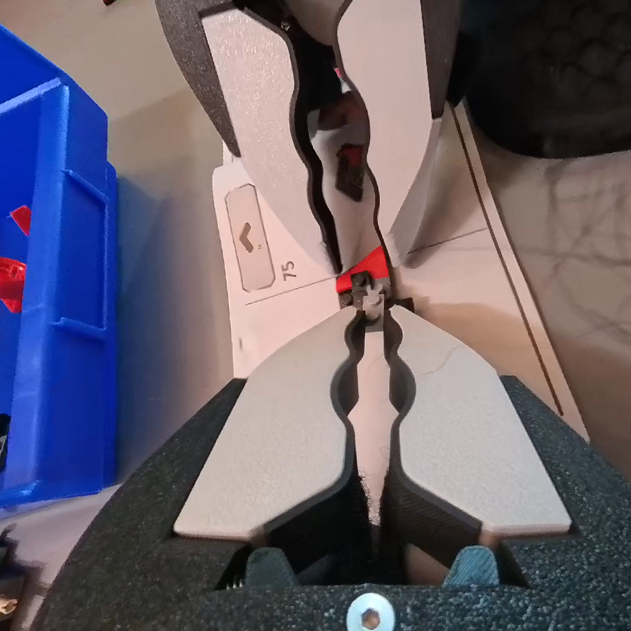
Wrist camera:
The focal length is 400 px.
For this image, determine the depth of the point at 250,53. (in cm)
I'd say 13.8 cm.

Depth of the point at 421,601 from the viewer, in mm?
It's roughly 48 mm from the lens.

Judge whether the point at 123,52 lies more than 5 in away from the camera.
yes

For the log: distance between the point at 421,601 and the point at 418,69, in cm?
roughly 13.8 cm

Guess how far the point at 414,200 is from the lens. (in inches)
Looks like 5.7 in.

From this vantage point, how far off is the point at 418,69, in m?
Looks like 0.126 m.

